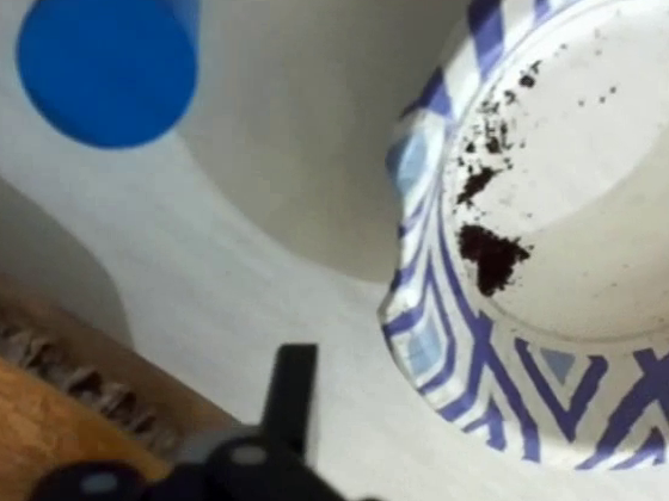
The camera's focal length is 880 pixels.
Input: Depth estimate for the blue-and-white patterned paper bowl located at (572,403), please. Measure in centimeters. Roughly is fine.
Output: Around 24 centimeters.
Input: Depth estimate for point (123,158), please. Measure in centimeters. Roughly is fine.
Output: Around 22 centimeters.
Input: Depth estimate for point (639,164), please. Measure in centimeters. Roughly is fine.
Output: Around 24 centimeters.
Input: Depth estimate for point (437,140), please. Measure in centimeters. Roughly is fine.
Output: Around 18 centimeters.
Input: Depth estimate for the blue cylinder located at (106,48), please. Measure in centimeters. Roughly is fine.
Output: Around 15 centimeters.
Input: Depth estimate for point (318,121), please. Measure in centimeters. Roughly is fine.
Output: Around 23 centimeters.
